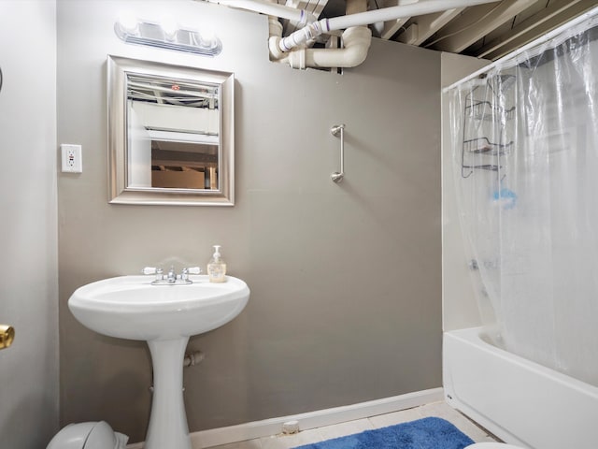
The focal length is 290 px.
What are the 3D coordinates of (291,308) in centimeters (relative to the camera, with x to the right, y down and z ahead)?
(-4, 44, 155)

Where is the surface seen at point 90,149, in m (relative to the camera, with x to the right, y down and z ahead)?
(-0.90, -0.32, 1.27)

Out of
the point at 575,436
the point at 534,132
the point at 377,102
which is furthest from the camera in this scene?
the point at 377,102

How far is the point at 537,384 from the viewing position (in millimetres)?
1302

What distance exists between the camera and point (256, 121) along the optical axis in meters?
1.49

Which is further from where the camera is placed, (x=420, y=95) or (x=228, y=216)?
(x=420, y=95)

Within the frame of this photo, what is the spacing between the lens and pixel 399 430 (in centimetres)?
153

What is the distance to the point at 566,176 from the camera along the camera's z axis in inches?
50.5

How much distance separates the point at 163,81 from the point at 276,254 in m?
0.97

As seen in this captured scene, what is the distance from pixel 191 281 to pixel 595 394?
5.47 feet

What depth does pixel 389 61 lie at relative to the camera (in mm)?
1719

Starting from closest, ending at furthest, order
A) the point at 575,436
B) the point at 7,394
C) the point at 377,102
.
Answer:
the point at 7,394 → the point at 575,436 → the point at 377,102

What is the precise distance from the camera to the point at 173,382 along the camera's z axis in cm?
115

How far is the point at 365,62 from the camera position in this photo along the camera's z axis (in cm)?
167

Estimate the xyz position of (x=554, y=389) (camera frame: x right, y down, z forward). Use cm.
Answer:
(108, 69, 124)

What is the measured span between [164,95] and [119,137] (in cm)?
28

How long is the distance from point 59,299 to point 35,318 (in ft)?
0.57

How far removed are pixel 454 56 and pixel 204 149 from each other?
1.69 metres

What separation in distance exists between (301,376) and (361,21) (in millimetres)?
1784

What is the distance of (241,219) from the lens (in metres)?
1.47

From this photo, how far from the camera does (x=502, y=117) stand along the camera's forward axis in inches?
59.9

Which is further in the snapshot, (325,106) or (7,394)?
(325,106)

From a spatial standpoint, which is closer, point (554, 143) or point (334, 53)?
point (554, 143)
